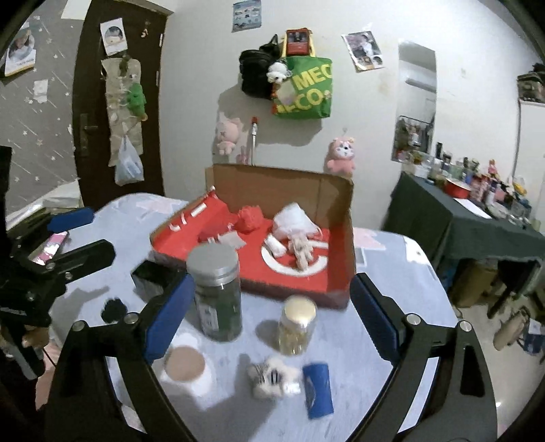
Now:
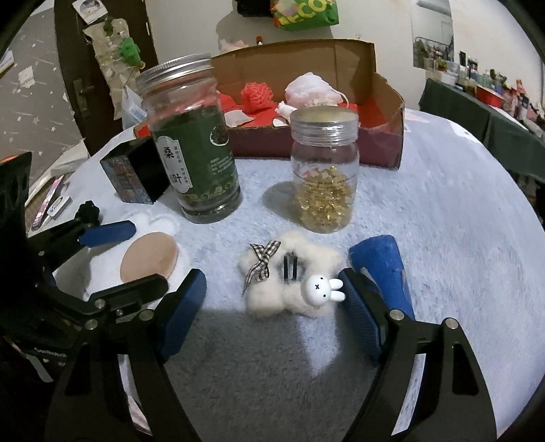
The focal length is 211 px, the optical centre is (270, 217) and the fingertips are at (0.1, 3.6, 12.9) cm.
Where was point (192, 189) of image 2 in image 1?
[218, 329]
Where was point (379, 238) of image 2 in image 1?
[319, 365]
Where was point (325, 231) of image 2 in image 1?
[291, 356]
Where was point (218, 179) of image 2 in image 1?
[234, 326]
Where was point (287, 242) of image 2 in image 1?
[272, 363]
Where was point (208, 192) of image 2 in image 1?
[225, 331]
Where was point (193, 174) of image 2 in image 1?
[220, 324]
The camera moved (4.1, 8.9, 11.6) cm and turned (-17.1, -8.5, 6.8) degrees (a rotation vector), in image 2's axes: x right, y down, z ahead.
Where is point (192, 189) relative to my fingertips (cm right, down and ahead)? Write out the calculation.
Match in image 1: (218, 329)
Lens distortion: noticeable, but triangulation still works here
With the camera's turn undone = (218, 329) rotated by (17.1, 8.5, -6.8) degrees = (262, 259)
Shift in x = 262 − 192 = 70 px
Pixels from centre = 262 − 270 = -8 px
Depth = (focal length × move right − pixels from centre × move ahead) / shift = (211 × 4.1 − (-8) × 11.6) / 70 = (865.1 − (-92.8)) / 70 = 957.9 / 70 = 13.7 cm
Right of the camera ≈ -5.3 cm
Down from the camera ≈ -1.9 cm
Offset = (right, down, depth) − fingertips = (-5.3, -1.9, 13.7) − (0.1, 3.6, 12.9) = (-5.4, -5.5, 0.8) cm
Between the fingers? no
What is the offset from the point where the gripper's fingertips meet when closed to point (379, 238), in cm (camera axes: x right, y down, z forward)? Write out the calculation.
Match in image 1: (319, 365)
Lens distortion: too large to triangulate
Estimated depth ≈ 11.1 cm
Right of the camera ≈ 6.3 cm
Down from the camera ≈ 1.3 cm
Offset = (right, down, depth) − fingertips = (6.3, 1.3, 11.1) − (0.1, 3.6, 12.9) = (6.2, -2.3, -1.8) cm
Between the fingers? no
